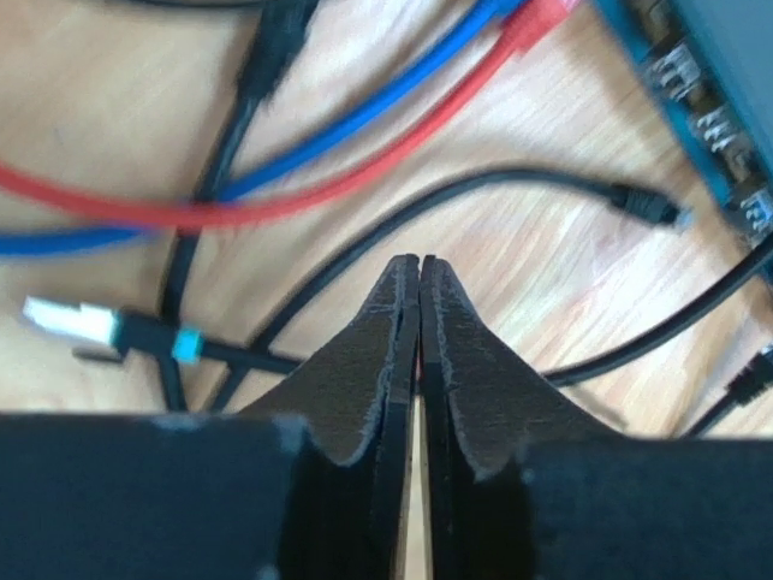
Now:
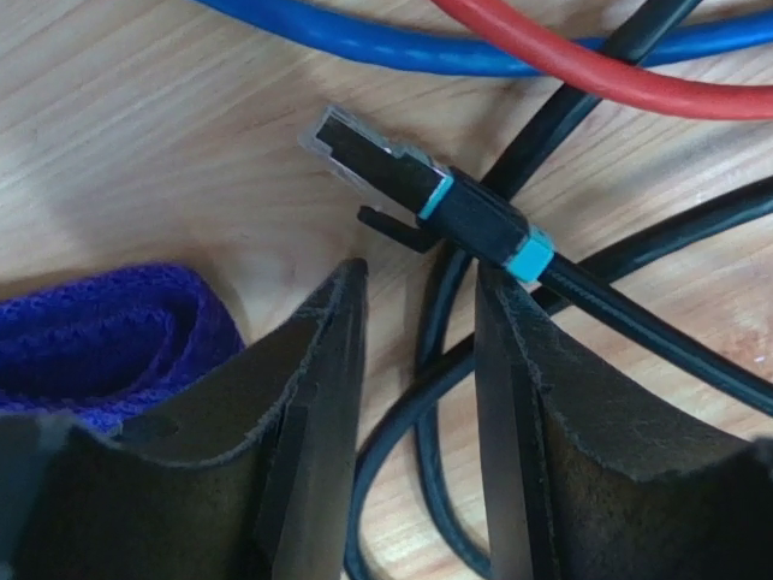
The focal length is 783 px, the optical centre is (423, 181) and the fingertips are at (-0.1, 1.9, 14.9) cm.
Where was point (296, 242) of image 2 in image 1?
[51, 382]
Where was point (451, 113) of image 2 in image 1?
[122, 269]
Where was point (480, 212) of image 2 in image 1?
[147, 329]
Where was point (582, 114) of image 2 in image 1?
[194, 244]
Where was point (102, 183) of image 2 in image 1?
out of view
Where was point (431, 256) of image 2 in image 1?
[139, 364]
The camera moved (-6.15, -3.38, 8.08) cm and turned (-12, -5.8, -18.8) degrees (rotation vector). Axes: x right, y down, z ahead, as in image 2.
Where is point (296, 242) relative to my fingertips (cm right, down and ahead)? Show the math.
Same point in image 1: (51, 382)
Lens distortion: small
Corrected for the turn = (51, 382) rotated by (12, 5.8, 18.8) degrees = (132, 102)
Disparity in x = 132 - 296 = -164 px
Pixels from centre = 132 - 423 = -291 px
Depth = (focal length * move right - pixels from centre * move ahead) / disparity = (783 * (-6.15) - (-291) * 8.08) / (-164) = (-4815.45 - (-2351.28)) / (-164) = -2464.17 / (-164) = 15.0 cm
Right of the camera = (x - centre x) * depth / focal length = (296 - 423) * 15.0 / 783 = -2.4 cm
Down from the camera = (y - centre y) * depth / focal length = (242 - 181) * 15.0 / 783 = 1.2 cm
Offset = (right, down, depth) - fingertips = (-2.4, 1.2, 15.0) - (-0.1, 1.9, 14.9) = (-2.3, -0.7, 0.1) cm
Between the fingers? maybe
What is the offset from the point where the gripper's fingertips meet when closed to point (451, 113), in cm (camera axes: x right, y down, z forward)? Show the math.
Same point in image 1: (122, 269)
Lens distortion: small
Corrected for the turn = (122, 269) rotated by (12, 5.8, 18.8) degrees = (221, 20)
Disparity in x = 221 - 451 = -230 px
Pixels from centre = 221 - 423 = -202 px
Depth = (focal length * move right - pixels from centre * move ahead) / disparity = (783 * (-6.15) - (-202) * 8.08) / (-230) = (-4815.45 - (-1632.16)) / (-230) = -3183.29 / (-230) = 13.8 cm
Right of the camera = (x - centre x) * depth / focal length = (451 - 423) * 13.8 / 783 = 0.5 cm
Down from the camera = (y - centre y) * depth / focal length = (113 - 181) * 13.8 / 783 = -1.2 cm
Offset = (right, down, depth) - fingertips = (0.5, -1.2, 13.8) - (-0.1, 1.9, 14.9) = (0.6, -3.1, -1.1) cm
Between the fingers? no
